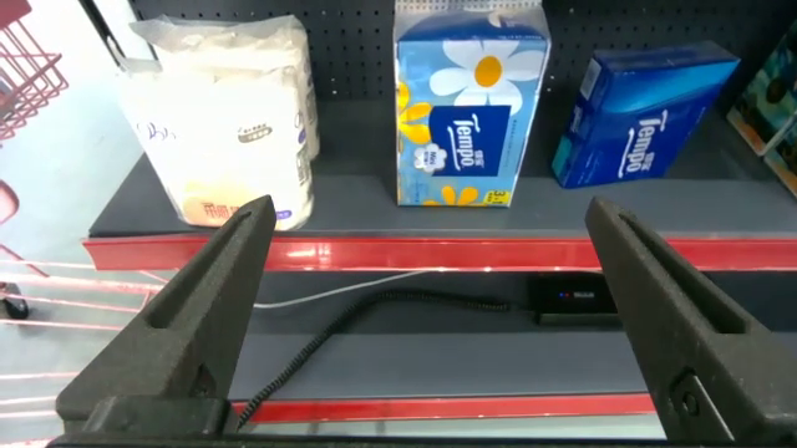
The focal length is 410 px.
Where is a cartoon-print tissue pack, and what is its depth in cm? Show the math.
Pixel: (471, 44)
Opposite edges: (396, 103), (536, 103)
Size in the image = 536 - 396 = 140 px
Real size: about 13.1 cm
Depth = focal length * real size / size in the image = 410 * 13.1 / 140 = 38.4 cm
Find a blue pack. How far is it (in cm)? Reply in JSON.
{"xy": [649, 92], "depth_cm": 42.6}
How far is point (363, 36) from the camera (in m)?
0.573
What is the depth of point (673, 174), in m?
0.537
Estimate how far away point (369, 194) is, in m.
0.502
